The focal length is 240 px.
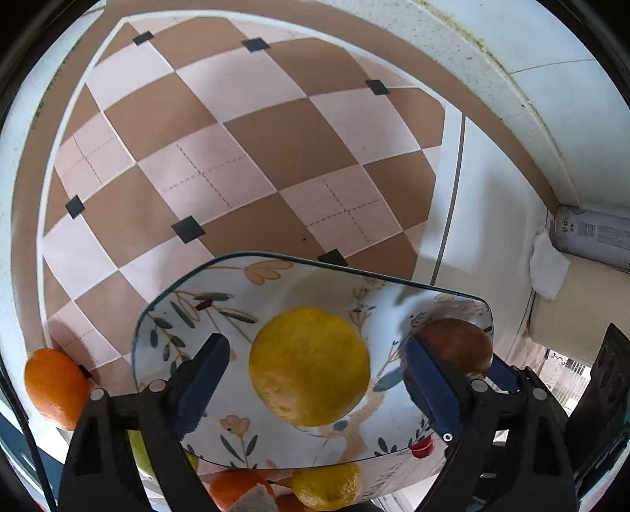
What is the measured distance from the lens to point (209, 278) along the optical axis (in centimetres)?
9.9

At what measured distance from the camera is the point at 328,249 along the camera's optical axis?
13.8 cm

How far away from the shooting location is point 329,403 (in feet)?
0.293

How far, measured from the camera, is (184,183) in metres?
0.107

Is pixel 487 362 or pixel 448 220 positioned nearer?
pixel 487 362

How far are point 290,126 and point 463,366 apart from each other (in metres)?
0.164

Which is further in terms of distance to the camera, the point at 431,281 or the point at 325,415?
the point at 431,281

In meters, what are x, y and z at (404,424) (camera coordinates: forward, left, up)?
(0.183, -0.084, -0.150)

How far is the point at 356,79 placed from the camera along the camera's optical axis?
0.118m

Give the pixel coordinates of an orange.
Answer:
(236, 488)

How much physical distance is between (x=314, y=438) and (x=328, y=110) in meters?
0.229

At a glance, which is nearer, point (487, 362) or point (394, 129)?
point (487, 362)

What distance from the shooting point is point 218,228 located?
11.8 cm

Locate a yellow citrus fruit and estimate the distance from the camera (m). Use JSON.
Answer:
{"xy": [310, 367], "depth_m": 0.088}

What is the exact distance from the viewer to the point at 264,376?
0.090 m

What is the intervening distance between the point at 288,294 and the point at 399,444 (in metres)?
0.187

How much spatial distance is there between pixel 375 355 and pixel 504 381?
117 millimetres

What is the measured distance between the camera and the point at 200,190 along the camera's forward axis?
110 mm

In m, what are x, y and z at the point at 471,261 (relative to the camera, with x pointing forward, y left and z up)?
(0.178, -0.134, 0.005)

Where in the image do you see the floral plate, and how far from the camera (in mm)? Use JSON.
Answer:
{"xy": [236, 283], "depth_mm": 109}
